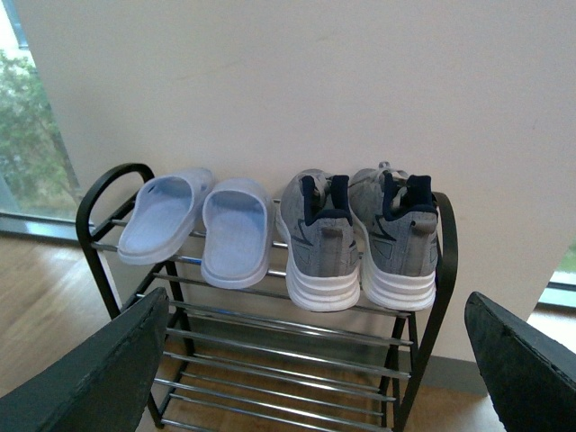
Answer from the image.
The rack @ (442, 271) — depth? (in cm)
Around 34.6 cm.
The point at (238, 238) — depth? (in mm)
Around 467 mm.
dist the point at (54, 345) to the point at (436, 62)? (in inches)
Around 43.3 in.
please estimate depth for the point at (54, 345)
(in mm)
Around 954 mm.
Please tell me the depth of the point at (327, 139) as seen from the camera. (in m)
Around 0.523 m.
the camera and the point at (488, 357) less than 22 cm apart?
Yes.
